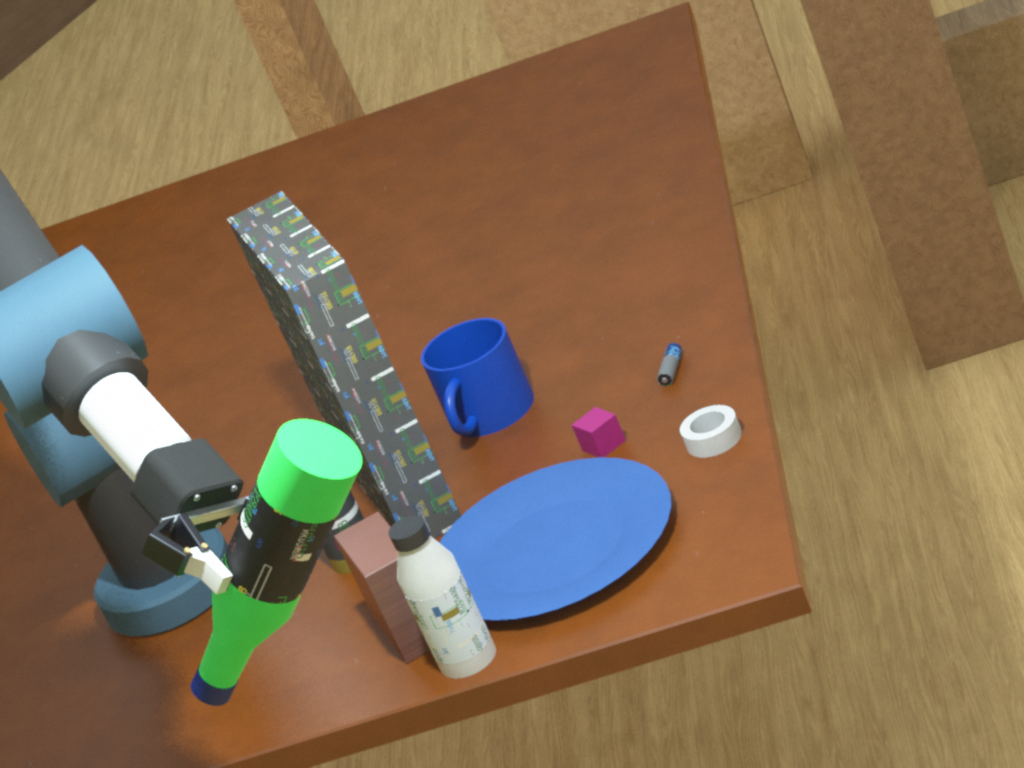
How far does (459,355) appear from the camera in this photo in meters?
2.456

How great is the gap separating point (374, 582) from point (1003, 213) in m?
1.994

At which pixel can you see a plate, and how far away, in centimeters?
(557, 534), 222.1 centimeters

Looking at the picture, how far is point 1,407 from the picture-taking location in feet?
9.296

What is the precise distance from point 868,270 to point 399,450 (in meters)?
1.757

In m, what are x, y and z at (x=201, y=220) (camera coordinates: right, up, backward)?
(-0.361, 0.190, -3.060)

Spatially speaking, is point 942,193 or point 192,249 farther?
point 942,193

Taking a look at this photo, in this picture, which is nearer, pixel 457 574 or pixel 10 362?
pixel 10 362

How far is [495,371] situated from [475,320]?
0.244 ft

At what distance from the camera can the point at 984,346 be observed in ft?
11.718

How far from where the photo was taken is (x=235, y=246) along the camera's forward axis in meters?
2.964

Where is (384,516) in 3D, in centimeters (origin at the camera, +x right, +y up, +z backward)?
(-11.4, -11.8, -234.5)

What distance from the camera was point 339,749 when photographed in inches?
83.38

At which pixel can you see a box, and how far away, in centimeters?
[344, 361], 219.9 centimeters

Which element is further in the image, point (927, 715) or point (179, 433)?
point (927, 715)

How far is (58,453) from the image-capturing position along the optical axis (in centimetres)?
223.5

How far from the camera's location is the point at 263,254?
7.321 feet

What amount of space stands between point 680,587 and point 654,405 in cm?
28.6

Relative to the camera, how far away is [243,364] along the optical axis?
2.710 meters
